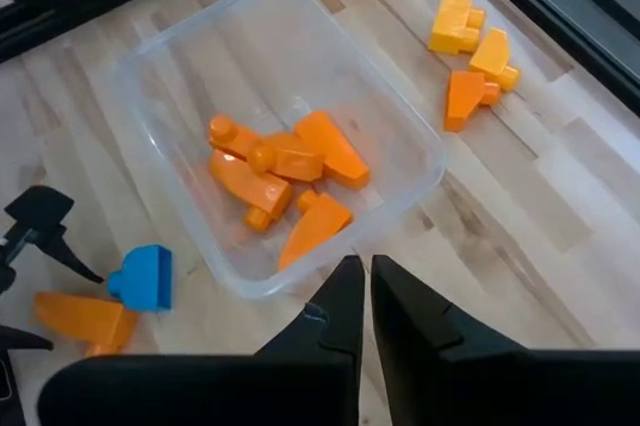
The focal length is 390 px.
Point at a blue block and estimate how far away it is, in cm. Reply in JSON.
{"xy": [141, 282], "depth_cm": 38.2}
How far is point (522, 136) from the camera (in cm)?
44.3
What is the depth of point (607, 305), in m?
0.373
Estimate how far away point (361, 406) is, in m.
0.360
